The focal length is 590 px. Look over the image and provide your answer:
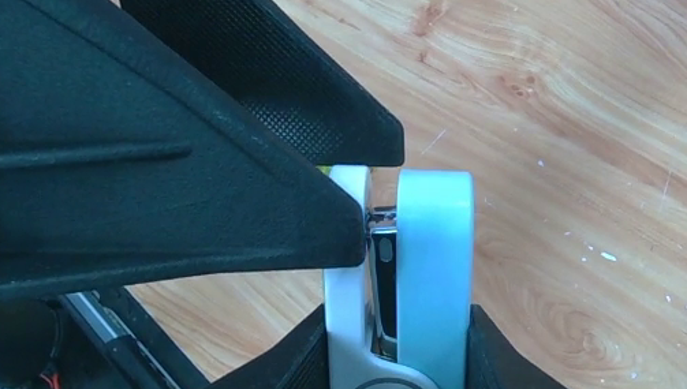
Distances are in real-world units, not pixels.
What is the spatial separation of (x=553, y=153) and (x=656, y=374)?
0.140m

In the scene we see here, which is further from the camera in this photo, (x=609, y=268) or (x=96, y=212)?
(x=609, y=268)

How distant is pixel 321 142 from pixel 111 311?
337 mm

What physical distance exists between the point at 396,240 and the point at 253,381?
3.9cm

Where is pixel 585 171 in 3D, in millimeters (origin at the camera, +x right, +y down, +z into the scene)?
(143, -14, 333)

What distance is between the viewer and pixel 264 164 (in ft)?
0.341

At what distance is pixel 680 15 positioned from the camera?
34.2cm

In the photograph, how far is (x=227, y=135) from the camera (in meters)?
0.103

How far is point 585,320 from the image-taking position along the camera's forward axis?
0.994 feet

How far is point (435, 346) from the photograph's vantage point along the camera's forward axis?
119 millimetres

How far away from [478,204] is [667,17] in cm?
16.4

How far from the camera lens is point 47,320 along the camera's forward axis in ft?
1.396

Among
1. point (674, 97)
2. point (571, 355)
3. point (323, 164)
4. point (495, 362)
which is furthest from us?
point (674, 97)

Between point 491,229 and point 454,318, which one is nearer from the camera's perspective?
point 454,318

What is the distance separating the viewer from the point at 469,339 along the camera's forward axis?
121 mm

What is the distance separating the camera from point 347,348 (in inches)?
4.72

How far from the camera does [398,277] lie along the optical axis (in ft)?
0.383

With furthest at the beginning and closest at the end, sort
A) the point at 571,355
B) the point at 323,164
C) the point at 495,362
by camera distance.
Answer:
the point at 571,355 > the point at 323,164 > the point at 495,362

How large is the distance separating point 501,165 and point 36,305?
326 millimetres

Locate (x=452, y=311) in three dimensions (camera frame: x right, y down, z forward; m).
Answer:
(0.023, 0.024, 0.117)

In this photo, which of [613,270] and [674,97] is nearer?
[613,270]

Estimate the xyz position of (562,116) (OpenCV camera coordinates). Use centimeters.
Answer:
(13.5, -4.8, 35.1)

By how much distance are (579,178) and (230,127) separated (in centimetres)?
27.9
